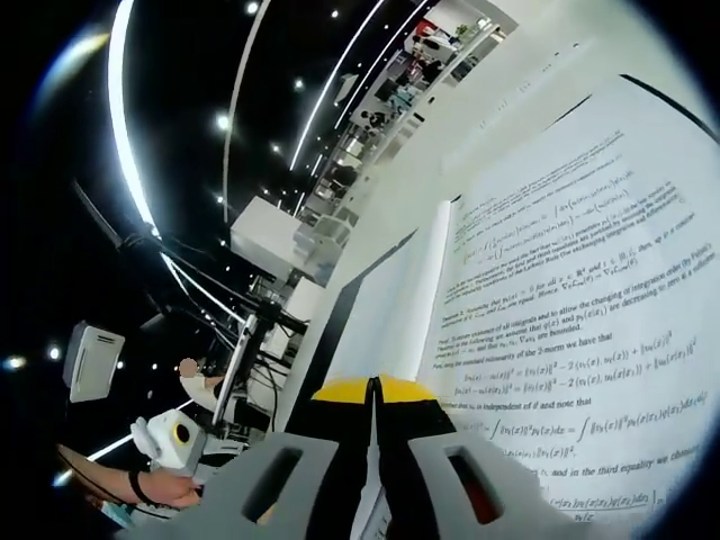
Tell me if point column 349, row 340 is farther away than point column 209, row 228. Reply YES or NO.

NO

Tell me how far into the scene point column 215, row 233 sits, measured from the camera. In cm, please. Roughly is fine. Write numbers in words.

three hundred eighty-eight centimetres

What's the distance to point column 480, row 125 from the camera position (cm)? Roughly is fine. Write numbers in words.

twenty-seven centimetres

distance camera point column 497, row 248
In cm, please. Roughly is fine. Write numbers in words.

thirteen centimetres

